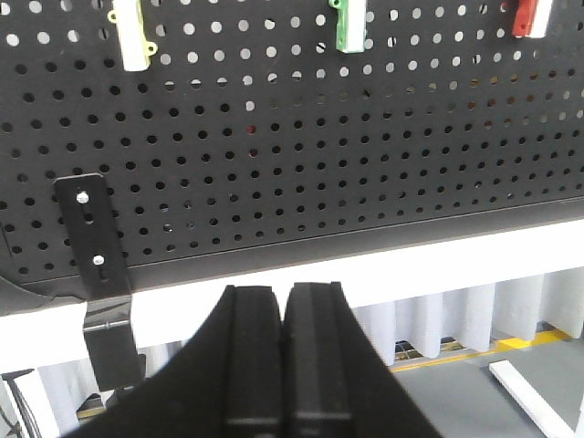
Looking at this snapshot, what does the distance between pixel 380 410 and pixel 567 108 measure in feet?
1.148

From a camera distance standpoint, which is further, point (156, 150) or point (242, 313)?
point (156, 150)

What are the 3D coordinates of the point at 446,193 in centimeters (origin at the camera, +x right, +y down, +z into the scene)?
(12.6, -0.4, 34.8)

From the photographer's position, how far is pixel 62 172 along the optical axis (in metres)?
0.282

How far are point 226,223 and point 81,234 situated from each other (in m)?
0.095

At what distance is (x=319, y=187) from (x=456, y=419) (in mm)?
1141

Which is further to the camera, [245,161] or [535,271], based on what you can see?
[535,271]

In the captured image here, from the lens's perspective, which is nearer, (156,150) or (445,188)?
(156,150)

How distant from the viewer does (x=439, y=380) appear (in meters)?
1.322

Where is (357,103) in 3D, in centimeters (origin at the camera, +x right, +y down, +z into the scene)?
(5.1, -6.4, 30.3)

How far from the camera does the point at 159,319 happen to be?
313 mm

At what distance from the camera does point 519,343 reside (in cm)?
144.7

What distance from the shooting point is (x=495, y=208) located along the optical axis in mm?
365

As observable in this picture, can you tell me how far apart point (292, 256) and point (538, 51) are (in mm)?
227

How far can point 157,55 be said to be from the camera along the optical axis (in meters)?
0.267

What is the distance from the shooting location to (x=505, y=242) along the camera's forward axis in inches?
14.77

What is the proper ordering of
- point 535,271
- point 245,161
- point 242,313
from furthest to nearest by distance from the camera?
1. point 535,271
2. point 245,161
3. point 242,313

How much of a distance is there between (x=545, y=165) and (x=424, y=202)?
4.00 inches

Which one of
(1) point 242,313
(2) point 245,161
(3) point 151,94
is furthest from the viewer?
(2) point 245,161

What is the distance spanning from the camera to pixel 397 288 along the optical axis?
1.141 feet

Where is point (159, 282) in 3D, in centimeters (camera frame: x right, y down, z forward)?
(-8.9, 6.0, 32.9)

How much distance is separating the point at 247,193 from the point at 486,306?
1.237 m

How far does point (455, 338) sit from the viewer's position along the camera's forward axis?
1427 mm
